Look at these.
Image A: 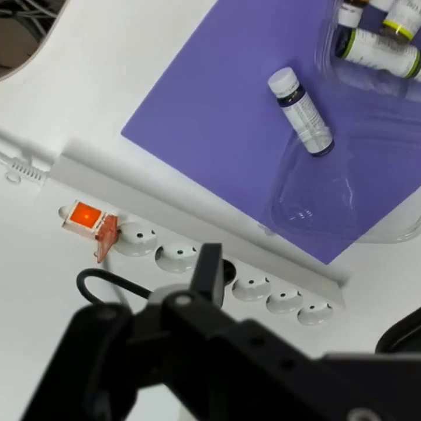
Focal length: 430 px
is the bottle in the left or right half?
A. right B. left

A

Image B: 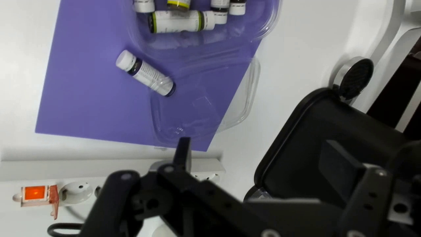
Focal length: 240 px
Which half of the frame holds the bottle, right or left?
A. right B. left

B

